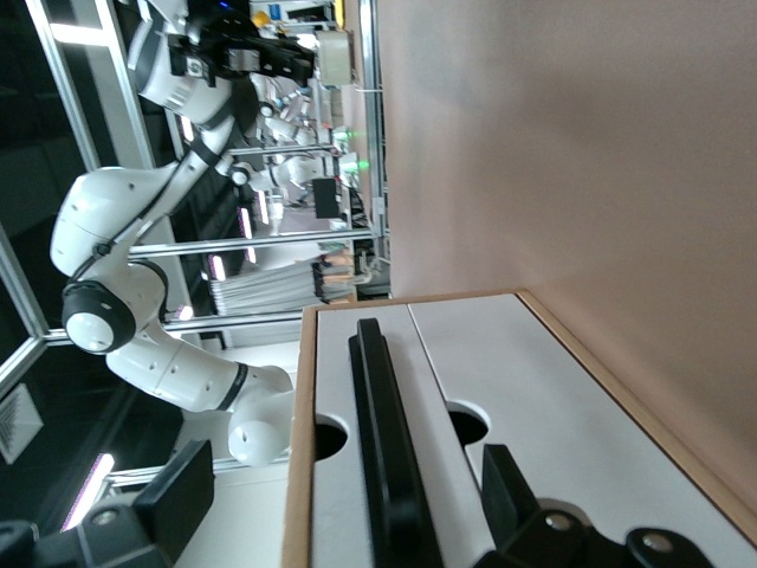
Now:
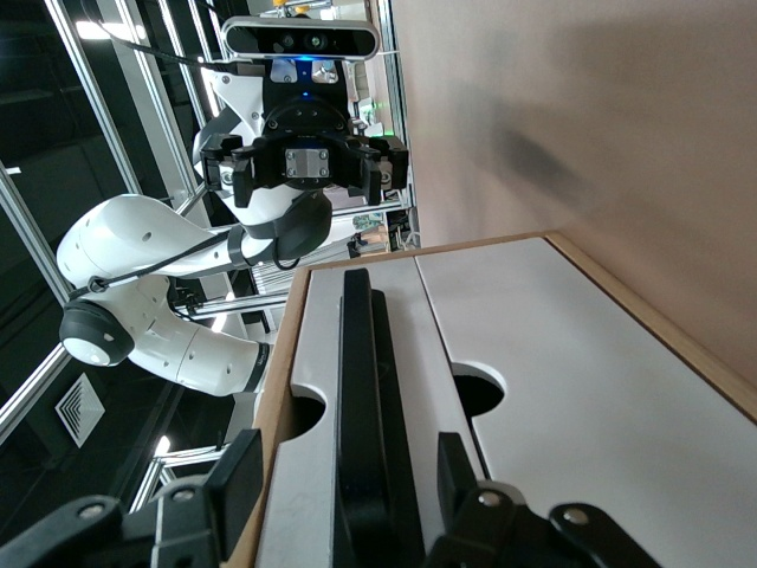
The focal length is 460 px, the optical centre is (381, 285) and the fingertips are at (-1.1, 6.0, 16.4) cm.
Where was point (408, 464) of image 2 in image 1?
[422, 480]
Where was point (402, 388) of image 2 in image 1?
[409, 420]
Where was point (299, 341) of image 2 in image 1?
[317, 376]
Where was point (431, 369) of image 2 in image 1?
[430, 405]
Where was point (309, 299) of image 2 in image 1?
[319, 339]
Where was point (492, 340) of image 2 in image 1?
[477, 383]
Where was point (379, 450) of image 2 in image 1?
[408, 468]
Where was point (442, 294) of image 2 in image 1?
[434, 340]
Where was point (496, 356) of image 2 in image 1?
[481, 397]
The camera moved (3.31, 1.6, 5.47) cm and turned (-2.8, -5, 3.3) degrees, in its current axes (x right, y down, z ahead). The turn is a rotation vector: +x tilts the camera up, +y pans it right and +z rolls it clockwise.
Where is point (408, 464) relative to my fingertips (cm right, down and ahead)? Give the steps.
In image 1: (422, 480)
Lens distortion: small
Without the rotation = (422, 480) rotated by (2.8, 5, -3.3) degrees = (472, 452)
Disparity in x = 472 - 408 = 64 px
Pixels from centre = 472 - 381 = 91 px
Depth = (focal length * move right - pixels from centre * move ahead) / disparity = (460 * 3.31 - 91 * 5.47) / 64 = (1522.6 - 497.77) / 64 = 1024.83 / 64 = 16.0 cm
Right of the camera = (x - centre x) * depth / focal length = (408 - 381) * 16.0 / 460 = 0.9 cm
Down from the camera = (y - centre y) * depth / focal length = (464 - 285) * 16.0 / 460 = 6.2 cm
From the fingertips = (right, down, depth) - fingertips = (0.9, 6.2, 16.0) - (-1.1, 6.0, 16.4) = (2.0, 0.2, -0.4) cm
Between the fingers? maybe
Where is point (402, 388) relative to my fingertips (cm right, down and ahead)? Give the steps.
In image 1: (409, 420)
Lens distortion: small
Without the rotation = (409, 420) rotated by (2.8, 5, -3.3) degrees = (456, 394)
Disparity in x = 456 - 402 = 54 px
Pixels from centre = 456 - 381 = 75 px
Depth = (focal length * move right - pixels from centre * move ahead) / disparity = (460 * 3.31 - 75 * 5.47) / 54 = (1522.6 - 410.25) / 54 = 1112.35 / 54 = 20.6 cm
Right of the camera = (x - centre x) * depth / focal length = (402 - 381) * 20.6 / 460 = 0.9 cm
Down from the camera = (y - centre y) * depth / focal length = (388 - 285) * 20.6 / 460 = 4.6 cm
From the fingertips = (right, down, depth) - fingertips = (0.9, 4.6, 20.6) - (-1.1, 6.0, 16.4) = (2.0, -1.4, 4.2) cm
Between the fingers? no
